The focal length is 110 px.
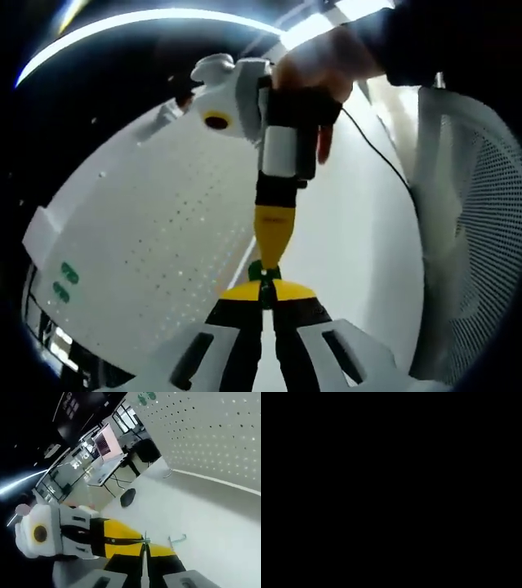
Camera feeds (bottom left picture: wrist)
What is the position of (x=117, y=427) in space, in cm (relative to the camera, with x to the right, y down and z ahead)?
(-74.7, -318.0, 518.6)

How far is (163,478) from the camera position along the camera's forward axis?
0.475 metres

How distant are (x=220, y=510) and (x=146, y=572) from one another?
9.41 inches

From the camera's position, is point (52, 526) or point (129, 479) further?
point (129, 479)

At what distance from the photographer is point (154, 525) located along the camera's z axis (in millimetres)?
325

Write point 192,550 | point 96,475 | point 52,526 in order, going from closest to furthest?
point 52,526 < point 192,550 < point 96,475

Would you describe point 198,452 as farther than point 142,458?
No

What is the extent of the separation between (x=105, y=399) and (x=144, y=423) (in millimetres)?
259

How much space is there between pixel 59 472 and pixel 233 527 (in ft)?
21.294

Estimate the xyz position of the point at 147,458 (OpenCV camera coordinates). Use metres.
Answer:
(0.398, -0.749, 2.635)

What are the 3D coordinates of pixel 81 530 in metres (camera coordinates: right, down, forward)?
(-0.071, 0.056, 0.143)

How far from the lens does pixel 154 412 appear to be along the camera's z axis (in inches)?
11.42

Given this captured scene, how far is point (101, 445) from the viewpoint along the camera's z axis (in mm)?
818

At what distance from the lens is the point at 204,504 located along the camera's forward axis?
0.263m

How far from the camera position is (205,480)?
31.4 cm

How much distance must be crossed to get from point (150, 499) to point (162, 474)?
145 mm

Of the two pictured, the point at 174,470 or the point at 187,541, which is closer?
the point at 187,541

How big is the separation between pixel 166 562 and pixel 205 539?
0.623ft

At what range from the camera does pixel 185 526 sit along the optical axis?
25.7 cm

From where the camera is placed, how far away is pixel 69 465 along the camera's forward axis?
17.273ft

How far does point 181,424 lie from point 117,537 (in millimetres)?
301

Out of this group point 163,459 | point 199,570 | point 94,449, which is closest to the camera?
point 199,570

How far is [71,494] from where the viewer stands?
563.0 centimetres
